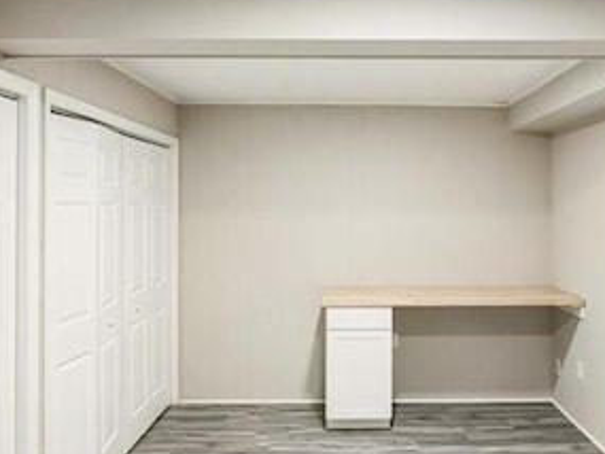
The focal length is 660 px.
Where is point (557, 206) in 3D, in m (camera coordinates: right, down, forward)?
(1.95, -0.15, 4.92)

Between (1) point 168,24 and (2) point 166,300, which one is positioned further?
(2) point 166,300

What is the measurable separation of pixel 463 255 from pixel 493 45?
3.00 m

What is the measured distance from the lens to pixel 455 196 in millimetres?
5093

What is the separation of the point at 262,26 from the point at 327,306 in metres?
2.57

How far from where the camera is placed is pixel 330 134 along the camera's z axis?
509 centimetres

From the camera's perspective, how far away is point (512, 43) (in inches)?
90.0

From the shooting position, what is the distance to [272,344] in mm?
5177

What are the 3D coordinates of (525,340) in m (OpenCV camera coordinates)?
(1.75, 0.89, 5.08)

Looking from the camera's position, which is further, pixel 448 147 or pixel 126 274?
pixel 448 147

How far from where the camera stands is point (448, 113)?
5.08m

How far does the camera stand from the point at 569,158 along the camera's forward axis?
462 centimetres

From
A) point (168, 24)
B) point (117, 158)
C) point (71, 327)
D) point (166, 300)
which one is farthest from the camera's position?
point (166, 300)

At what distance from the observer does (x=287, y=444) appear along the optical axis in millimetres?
4327

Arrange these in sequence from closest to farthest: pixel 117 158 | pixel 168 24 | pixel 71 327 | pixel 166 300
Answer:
1. pixel 168 24
2. pixel 71 327
3. pixel 117 158
4. pixel 166 300

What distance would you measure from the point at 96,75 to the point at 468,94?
2482 millimetres

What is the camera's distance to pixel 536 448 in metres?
4.10

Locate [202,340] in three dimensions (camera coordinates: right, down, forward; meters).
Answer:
(-0.75, 0.87, 5.22)

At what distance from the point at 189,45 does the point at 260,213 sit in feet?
9.13

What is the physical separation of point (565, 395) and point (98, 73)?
3810 millimetres

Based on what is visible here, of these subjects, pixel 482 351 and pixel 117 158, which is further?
pixel 482 351

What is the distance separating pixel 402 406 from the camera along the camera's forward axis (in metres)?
5.07

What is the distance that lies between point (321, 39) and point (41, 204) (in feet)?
4.73
